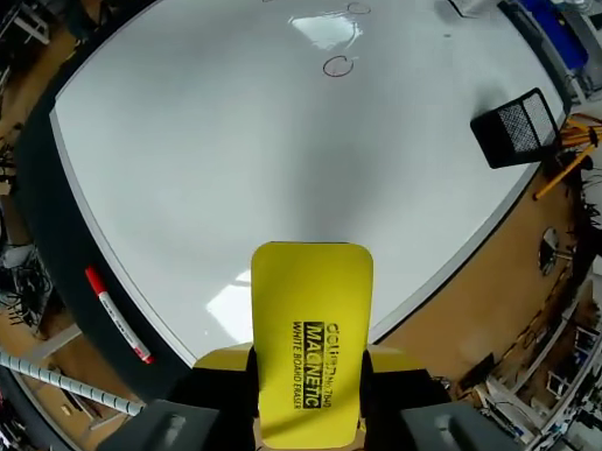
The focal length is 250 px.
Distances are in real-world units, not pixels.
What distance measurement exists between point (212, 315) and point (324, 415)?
18.6cm

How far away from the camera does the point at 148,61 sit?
0.223m

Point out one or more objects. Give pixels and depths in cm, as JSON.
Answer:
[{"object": "eraser", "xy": [312, 342], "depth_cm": 8.9}]

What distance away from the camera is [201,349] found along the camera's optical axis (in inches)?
9.42

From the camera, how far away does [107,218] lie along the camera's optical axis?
22.8 cm

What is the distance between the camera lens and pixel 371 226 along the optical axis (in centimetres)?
24.5

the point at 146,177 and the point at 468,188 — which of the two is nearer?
the point at 146,177

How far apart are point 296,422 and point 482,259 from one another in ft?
1.011

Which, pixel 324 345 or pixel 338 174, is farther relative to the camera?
pixel 338 174

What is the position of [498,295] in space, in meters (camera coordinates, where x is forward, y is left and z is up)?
(0.269, -0.296, -0.100)

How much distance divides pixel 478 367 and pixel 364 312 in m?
1.851

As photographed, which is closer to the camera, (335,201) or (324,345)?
(324,345)

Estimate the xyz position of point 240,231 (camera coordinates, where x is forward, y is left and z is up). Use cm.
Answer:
(23.8, 5.9, -0.5)

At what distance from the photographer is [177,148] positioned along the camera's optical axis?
0.231 m

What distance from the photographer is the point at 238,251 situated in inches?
9.38

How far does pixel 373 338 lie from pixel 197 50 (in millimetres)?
407

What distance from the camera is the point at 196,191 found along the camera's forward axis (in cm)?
23.4

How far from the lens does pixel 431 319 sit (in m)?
0.262
